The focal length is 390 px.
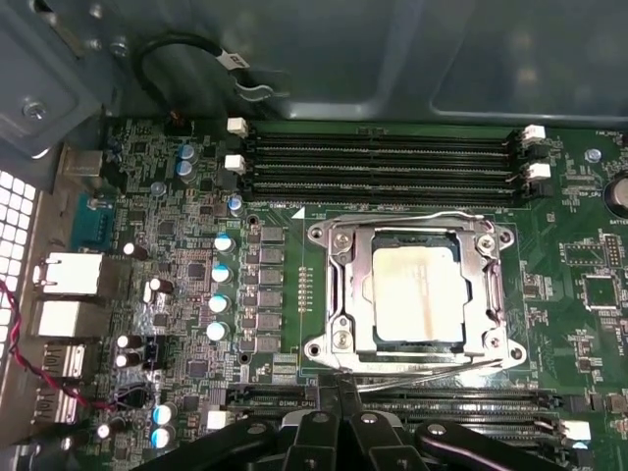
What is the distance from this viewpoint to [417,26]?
14.8 cm

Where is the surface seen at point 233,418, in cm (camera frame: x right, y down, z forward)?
(-3.4, 7.4, 15.9)

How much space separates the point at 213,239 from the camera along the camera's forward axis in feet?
0.630

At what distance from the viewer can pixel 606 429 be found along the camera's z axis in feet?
0.566

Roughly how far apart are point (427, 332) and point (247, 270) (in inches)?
3.47

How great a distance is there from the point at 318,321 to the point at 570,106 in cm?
16.6

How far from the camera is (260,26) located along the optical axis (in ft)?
0.498

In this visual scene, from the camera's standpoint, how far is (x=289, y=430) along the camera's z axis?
0.110 m

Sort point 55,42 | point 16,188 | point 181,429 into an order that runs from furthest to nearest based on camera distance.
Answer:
point 181,429, point 16,188, point 55,42

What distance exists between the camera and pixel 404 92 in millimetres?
187

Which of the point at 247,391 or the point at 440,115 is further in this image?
the point at 440,115

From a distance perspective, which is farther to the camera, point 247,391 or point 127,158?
point 127,158

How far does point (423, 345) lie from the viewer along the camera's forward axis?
0.178m

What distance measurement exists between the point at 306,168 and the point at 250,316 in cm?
7.9

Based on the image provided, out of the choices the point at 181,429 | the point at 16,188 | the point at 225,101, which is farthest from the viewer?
the point at 225,101

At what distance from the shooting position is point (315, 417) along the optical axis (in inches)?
4.43

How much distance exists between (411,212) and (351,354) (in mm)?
76

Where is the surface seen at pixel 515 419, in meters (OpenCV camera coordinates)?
(0.089, 0.079, 0.169)

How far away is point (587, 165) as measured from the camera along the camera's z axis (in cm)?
20.4

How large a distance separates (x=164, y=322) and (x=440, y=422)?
12.8 cm

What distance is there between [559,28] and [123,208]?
8.15 inches

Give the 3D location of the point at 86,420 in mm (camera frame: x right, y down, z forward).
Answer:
(-98, 78, 166)

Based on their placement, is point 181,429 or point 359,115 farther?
point 359,115
